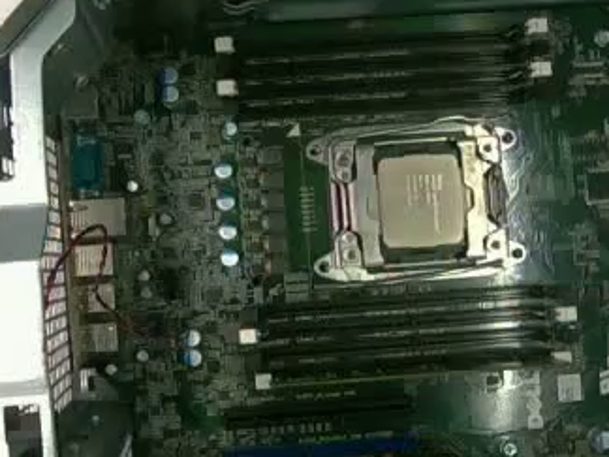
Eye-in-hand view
[request] Please report the distance between the lens and the CPU socket @ 421,202. I need it in mm.
[reply] 361 mm.
[request] how far away is the point at 450,288 from the camera in this shot
I need it in mm.
[reply] 367 mm.
[request] How far away from the viewer does the point at 104,269 sit? I need it in mm.
[reply] 321 mm.
[request] Not the pixel distance, the real one: how far is the point at 450,288 from the CPU socket @ 421,202? I need it in mm.
[reply] 44 mm.
[request] Can you tell how far the point at 435,198 is from the camera? I need it in mm.
[reply] 362 mm.
